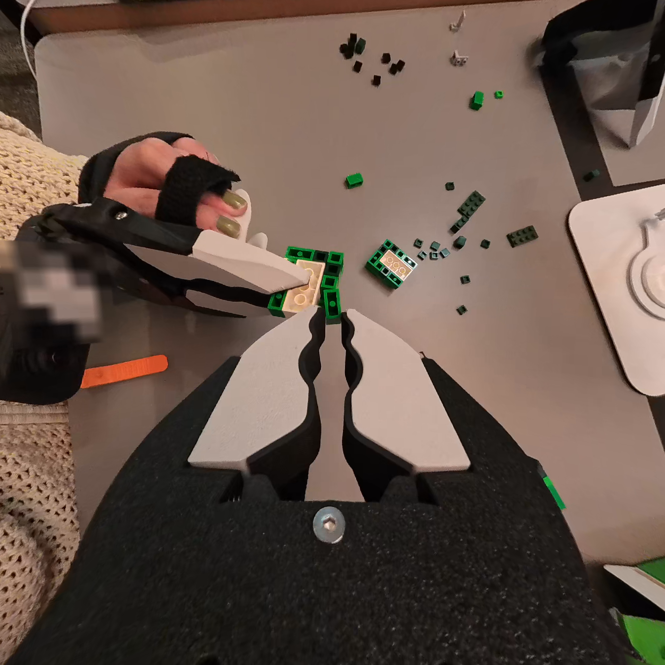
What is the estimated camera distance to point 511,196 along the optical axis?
320 millimetres

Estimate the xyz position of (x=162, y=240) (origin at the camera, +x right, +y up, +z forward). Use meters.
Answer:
(-0.078, 0.043, 0.129)

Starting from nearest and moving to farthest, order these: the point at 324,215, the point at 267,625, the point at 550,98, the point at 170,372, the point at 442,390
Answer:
1. the point at 267,625
2. the point at 442,390
3. the point at 170,372
4. the point at 324,215
5. the point at 550,98

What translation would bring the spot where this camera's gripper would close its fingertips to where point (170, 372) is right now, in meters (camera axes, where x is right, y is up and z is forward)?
(-0.152, -0.047, 0.118)

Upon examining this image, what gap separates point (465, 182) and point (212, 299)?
0.305 m

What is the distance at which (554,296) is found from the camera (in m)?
0.307

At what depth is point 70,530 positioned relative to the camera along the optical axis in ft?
0.783

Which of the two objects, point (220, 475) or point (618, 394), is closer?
point (220, 475)

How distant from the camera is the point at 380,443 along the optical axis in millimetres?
67

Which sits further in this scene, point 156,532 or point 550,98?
point 550,98

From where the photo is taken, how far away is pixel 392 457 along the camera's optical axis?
0.212 ft

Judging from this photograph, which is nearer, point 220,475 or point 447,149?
point 220,475

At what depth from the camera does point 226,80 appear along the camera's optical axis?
1.010 feet

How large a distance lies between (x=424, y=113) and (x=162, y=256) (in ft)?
1.129

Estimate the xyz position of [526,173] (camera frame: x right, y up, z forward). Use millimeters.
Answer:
(226, 186, 326)

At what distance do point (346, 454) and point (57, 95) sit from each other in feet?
1.487

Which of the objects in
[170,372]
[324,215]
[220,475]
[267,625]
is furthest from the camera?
[324,215]

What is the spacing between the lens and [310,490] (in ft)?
0.845

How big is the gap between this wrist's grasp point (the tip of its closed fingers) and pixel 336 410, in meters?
0.153

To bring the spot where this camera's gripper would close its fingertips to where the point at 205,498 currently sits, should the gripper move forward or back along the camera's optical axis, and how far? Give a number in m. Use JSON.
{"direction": "back", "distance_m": 0.087}

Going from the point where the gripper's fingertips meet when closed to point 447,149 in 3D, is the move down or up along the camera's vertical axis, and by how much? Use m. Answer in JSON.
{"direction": "up", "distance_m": 0.201}

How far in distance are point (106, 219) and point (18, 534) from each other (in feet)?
0.831

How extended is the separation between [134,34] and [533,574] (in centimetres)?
51.4

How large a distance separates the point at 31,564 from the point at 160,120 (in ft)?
1.359

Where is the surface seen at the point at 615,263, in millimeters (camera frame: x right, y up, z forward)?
(319, 78, 314)

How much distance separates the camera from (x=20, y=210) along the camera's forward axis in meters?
0.213

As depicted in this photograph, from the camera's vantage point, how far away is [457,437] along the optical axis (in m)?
0.069
